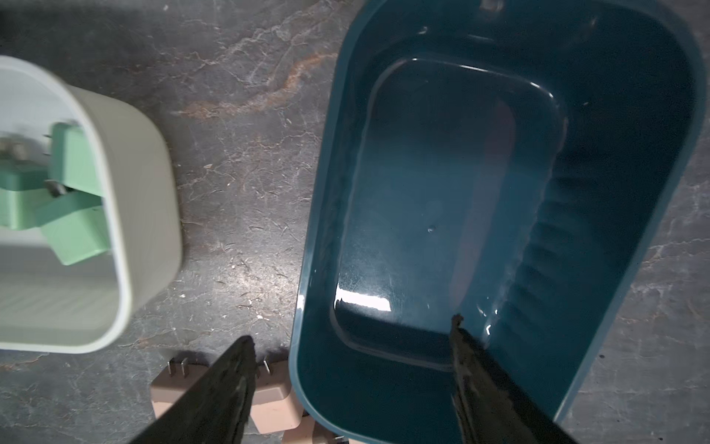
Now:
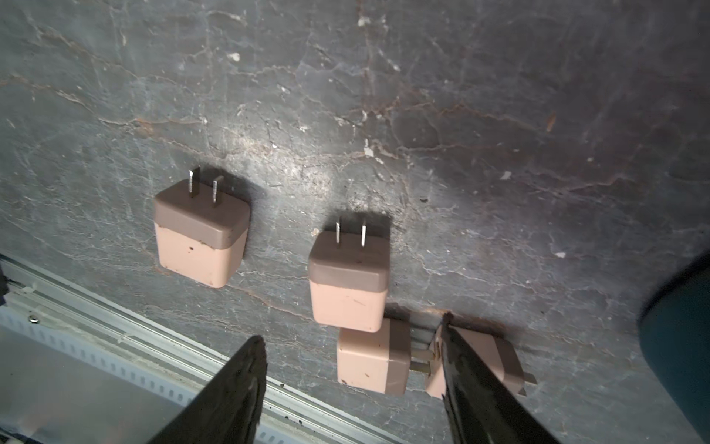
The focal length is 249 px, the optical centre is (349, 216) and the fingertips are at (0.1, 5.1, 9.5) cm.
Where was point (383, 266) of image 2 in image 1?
[281, 381]
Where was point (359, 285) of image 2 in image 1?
[271, 398]
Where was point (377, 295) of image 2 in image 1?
[283, 401]
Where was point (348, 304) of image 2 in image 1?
[271, 413]
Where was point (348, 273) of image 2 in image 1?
[262, 393]
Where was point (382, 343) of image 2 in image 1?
[307, 434]
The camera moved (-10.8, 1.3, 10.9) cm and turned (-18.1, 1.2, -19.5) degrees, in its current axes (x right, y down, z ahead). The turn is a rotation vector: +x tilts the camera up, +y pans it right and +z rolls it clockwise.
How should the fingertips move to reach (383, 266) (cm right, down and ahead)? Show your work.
In image 1: (281, 381)
Lens distortion: small
With the camera's turn undone = (281, 381) rotated by (18.1, -1.2, 19.5) degrees = (251, 259)
Parallax in x = 251 - 383 = -132 px
Pixels from centre = 251 - 349 = -98 px
Depth = (focal length * move right - pixels from centre * move ahead) / parallax = (249 * (-10.8) - (-98) * 10.9) / (-132) = (-2689.2 - (-1068.2)) / (-132) = -1621 / (-132) = 12.3 cm
Right of the camera ≈ 1.7 cm
Down from the camera ≈ 2.3 cm
From the fingertips = (right, down, depth) - fingertips = (1.7, 2.3, 12.3) - (0.1, 5.1, 9.5) = (1.6, -2.8, 2.8) cm
If I closed now, would that point be between the fingertips? no
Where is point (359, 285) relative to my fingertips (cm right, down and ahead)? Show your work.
In image 1: (271, 398)
Lens distortion: small
With the camera's turn undone = (271, 398) rotated by (18.1, -1.2, 19.5) degrees = (239, 269)
Parallax in x = 239 - 359 = -120 px
Pixels from centre = 239 - 349 = -110 px
Depth = (focal length * move right - pixels from centre * move ahead) / parallax = (249 * (-10.8) - (-110) * 10.9) / (-120) = (-2689.2 - (-1199)) / (-120) = -1490.2 / (-120) = 12.4 cm
Right of the camera ≈ 0.5 cm
Down from the camera ≈ 3.2 cm
From the fingertips = (right, down, depth) - fingertips = (0.5, 3.2, 12.4) - (0.1, 5.1, 9.5) = (0.4, -1.9, 2.9) cm
If I closed now, would that point be between the fingertips? no
